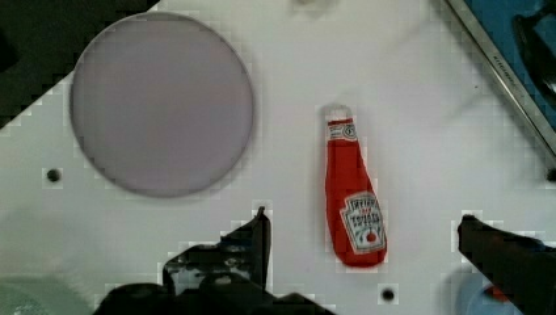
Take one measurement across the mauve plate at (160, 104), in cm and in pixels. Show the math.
Actual span ≈ 22.6 cm
Edges: (70, 104), (252, 104)
Span in pixels = 252 - 70 = 182 px
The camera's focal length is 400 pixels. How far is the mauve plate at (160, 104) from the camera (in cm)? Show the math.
Depth = focal length · actual span / span in pixels = 400 · 22.6 / 182 = 49.7 cm
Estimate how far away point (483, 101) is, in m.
0.544
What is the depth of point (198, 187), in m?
0.529
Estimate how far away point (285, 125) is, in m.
0.529
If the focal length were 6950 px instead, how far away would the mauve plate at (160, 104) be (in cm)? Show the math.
Depth = focal length · actual span / span in pixels = 6950 · 22.6 / 182 = 863.0 cm
